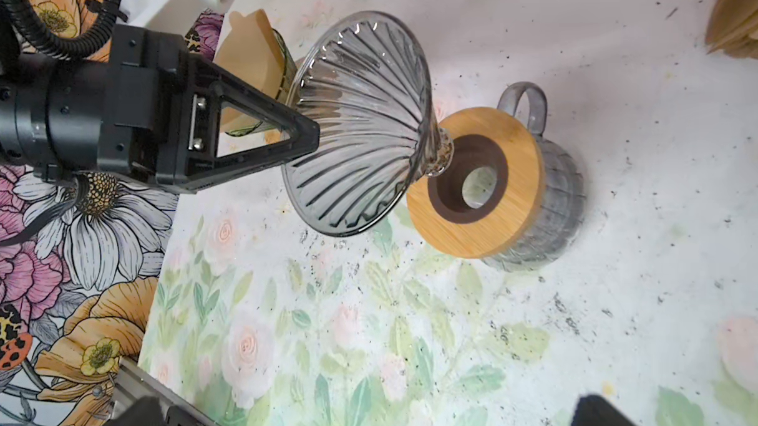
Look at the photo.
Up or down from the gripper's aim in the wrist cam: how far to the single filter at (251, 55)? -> Up by 1.6 centimetres.
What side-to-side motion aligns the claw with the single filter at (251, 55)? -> Left by 9.4 centimetres.
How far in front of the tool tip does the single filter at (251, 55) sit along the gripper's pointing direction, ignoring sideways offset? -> Approximately 29.5 centimetres.
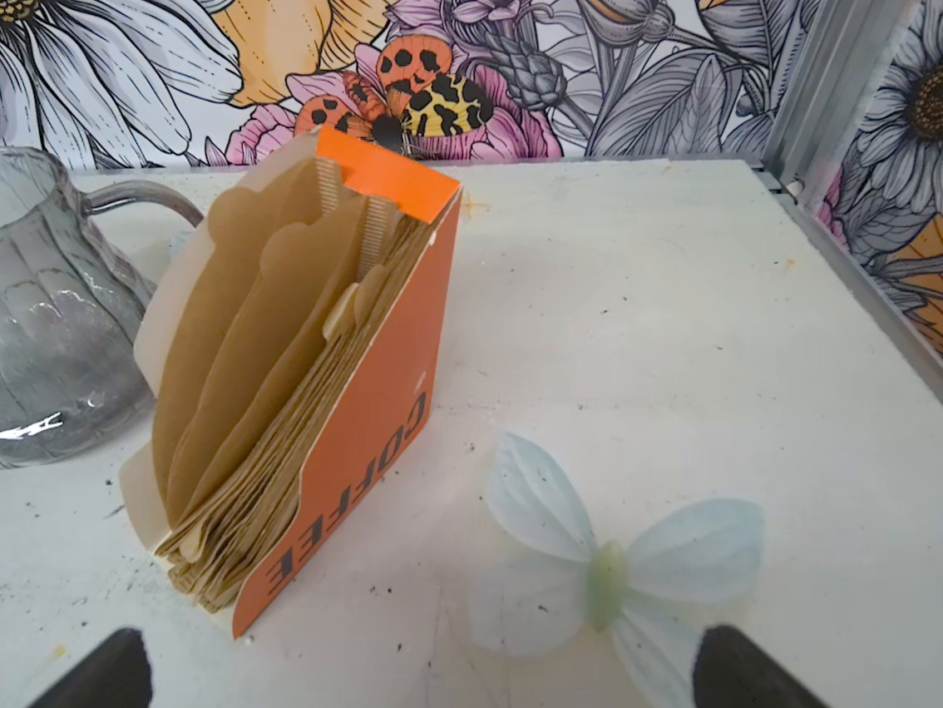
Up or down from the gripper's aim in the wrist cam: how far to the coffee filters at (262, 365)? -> Up by 0.5 centimetres.
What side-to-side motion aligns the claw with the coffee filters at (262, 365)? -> Left by 4.6 centimetres.
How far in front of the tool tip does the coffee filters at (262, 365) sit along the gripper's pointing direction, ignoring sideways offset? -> Approximately 8.6 centimetres.
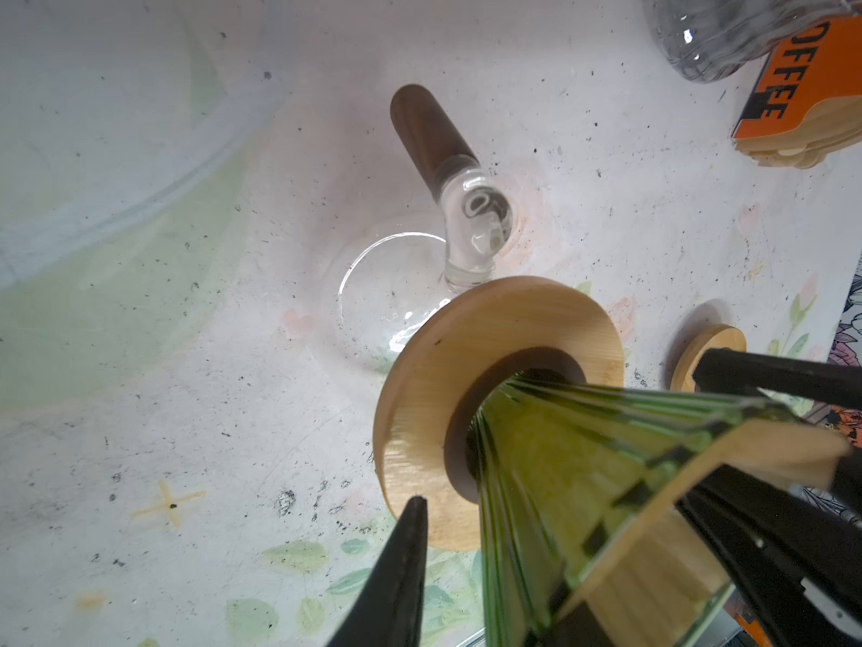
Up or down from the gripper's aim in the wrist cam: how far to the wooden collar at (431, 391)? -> Up by 1.9 centimetres.
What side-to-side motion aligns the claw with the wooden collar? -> Left by 1.1 centimetres.
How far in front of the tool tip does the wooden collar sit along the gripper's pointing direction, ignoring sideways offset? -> Approximately 2.5 centimetres.
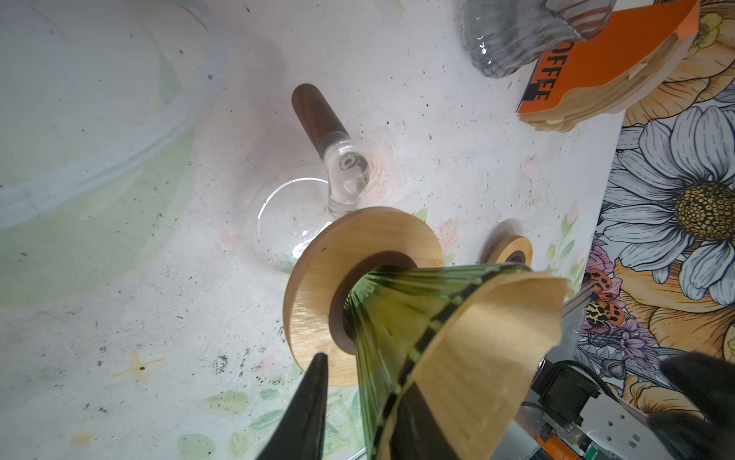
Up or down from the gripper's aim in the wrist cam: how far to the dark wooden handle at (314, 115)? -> Up by 7.2 centimetres.
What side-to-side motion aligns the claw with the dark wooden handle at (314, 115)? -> Left by 2.4 centimetres.
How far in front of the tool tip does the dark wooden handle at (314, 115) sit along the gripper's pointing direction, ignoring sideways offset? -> Approximately 10.1 centimetres.
